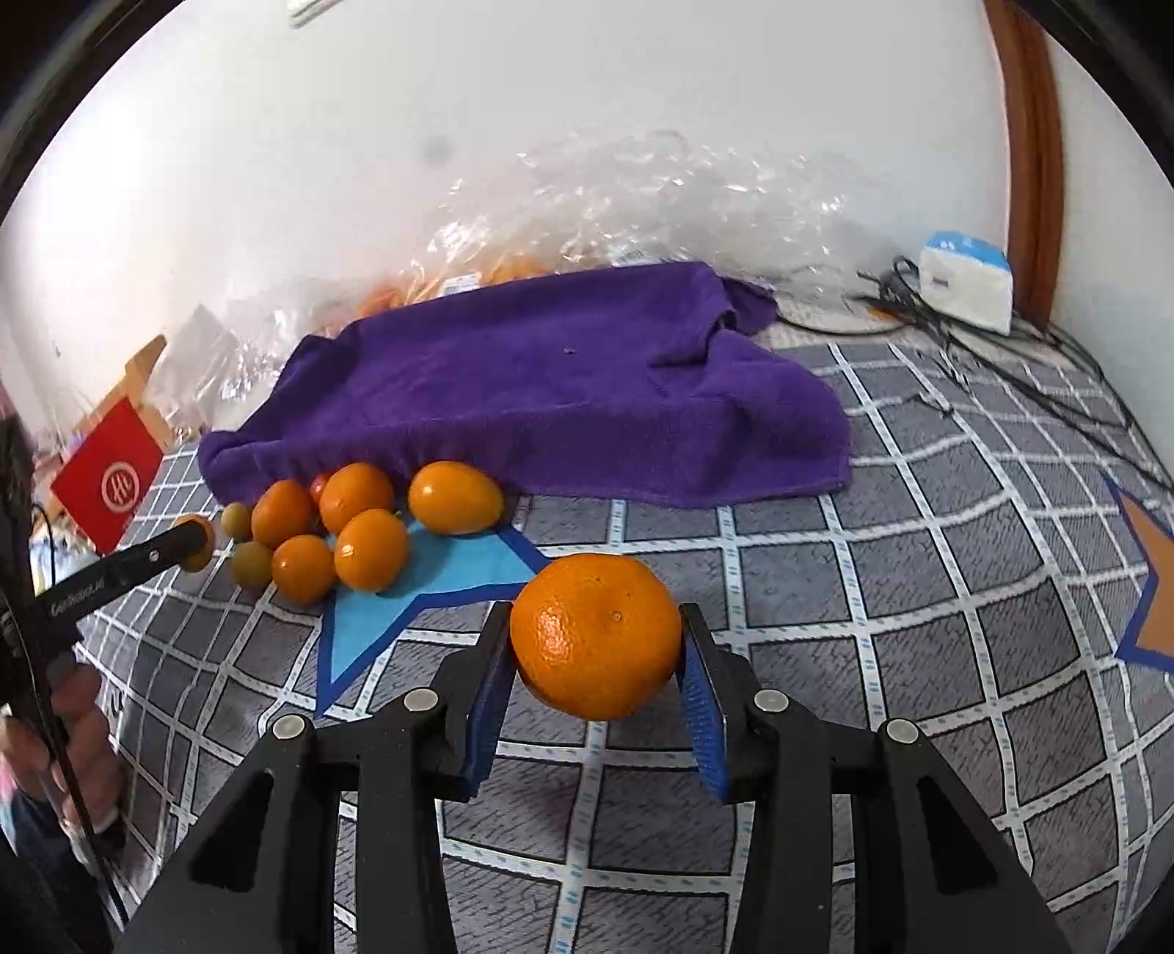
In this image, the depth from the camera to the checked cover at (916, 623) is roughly 11.7 cm.
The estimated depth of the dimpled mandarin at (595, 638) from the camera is 9.4 cm.
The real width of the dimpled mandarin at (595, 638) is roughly 4.0 cm.
